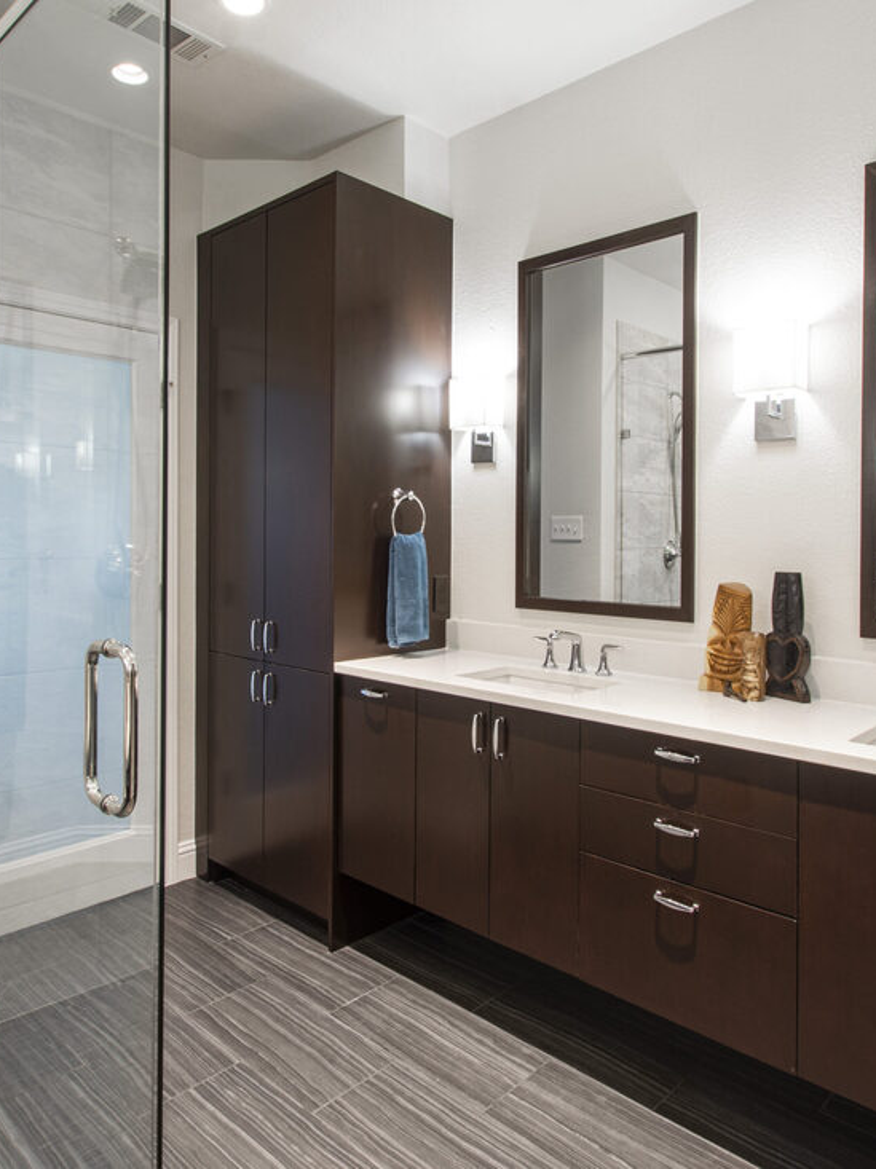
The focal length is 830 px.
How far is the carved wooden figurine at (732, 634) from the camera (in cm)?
230.9
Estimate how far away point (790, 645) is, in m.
2.221
